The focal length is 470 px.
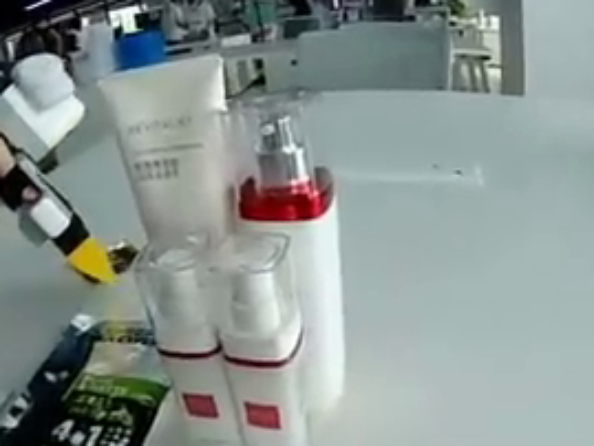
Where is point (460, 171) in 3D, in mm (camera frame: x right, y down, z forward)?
(204, -70, 556)

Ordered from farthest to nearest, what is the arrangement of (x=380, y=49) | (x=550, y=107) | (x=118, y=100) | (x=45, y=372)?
(x=380, y=49)
(x=550, y=107)
(x=45, y=372)
(x=118, y=100)

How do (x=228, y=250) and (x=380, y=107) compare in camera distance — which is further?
(x=380, y=107)

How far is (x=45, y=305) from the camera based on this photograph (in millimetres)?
367

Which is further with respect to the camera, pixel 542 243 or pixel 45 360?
pixel 542 243

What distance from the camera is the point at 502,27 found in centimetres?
253.4

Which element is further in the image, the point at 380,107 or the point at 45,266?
the point at 380,107

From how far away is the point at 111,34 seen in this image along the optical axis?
2692mm

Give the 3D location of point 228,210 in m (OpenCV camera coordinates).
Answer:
(-0.030, -0.006, 0.205)

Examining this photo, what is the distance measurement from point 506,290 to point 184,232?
0.806 ft

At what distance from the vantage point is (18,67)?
1.004 ft

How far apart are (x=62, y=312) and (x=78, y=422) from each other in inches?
5.76

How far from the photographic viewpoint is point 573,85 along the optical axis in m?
2.244

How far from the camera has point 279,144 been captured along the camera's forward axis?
7.36 inches

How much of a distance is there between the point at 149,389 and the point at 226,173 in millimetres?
148

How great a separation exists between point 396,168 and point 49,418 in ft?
1.550

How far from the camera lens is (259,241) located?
0.173 meters

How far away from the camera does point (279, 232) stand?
17.7 centimetres

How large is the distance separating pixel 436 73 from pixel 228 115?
1.067 m

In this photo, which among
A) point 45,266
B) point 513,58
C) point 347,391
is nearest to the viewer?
point 347,391

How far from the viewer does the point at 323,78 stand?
124.3 cm

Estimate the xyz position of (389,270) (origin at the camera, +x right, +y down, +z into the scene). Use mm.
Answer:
(74, 36, 365)

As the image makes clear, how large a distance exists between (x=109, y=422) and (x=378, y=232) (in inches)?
11.20
